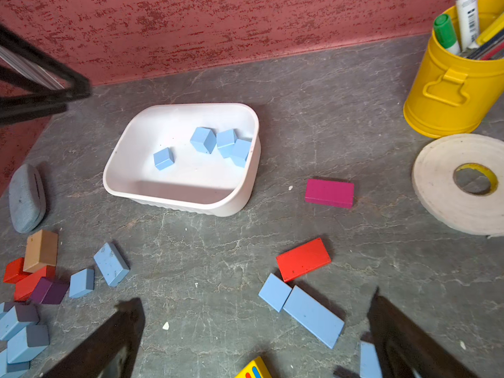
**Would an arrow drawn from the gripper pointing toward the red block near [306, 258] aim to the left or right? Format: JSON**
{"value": "right"}

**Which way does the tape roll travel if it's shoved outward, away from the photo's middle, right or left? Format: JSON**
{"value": "right"}

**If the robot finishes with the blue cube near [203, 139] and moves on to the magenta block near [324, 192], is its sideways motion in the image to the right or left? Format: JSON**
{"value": "right"}

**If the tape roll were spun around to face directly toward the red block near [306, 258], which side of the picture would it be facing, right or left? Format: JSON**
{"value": "left"}

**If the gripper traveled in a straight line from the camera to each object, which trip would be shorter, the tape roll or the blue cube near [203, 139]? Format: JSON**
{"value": "the tape roll"}

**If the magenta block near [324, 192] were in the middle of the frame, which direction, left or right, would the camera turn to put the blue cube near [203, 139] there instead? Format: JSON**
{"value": "left"}

